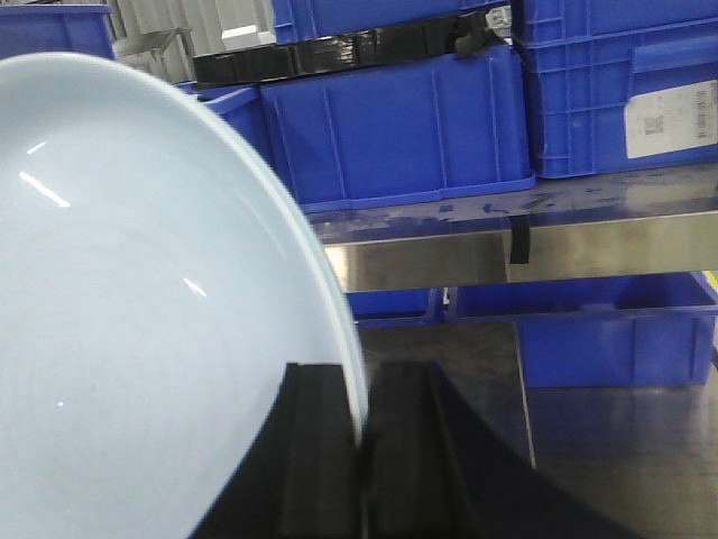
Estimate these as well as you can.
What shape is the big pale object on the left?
Round, with a curved edge
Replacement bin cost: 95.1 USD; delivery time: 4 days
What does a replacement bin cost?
95.1 USD
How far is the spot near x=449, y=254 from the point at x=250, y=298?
approximately 0.438 meters
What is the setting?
It looks like a metal work area with shelving and storage bins.
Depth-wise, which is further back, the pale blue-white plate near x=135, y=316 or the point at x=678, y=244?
the point at x=678, y=244
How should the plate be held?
Grip it gently by the rim
